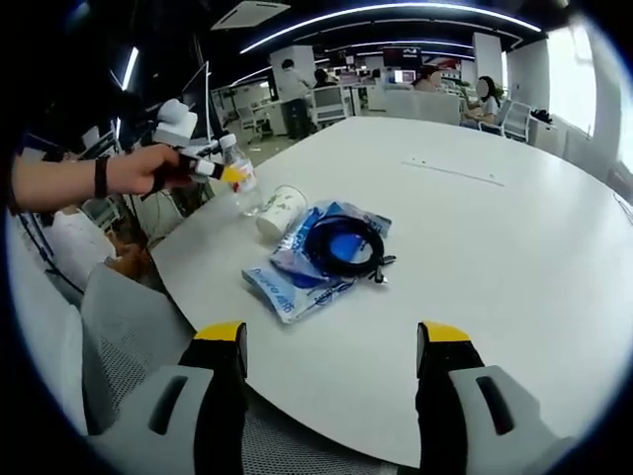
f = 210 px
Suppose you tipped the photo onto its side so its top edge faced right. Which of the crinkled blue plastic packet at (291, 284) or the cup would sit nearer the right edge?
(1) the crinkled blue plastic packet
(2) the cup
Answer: (2) the cup
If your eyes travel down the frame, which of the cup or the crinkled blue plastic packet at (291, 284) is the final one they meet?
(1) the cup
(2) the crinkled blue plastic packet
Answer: (2) the crinkled blue plastic packet
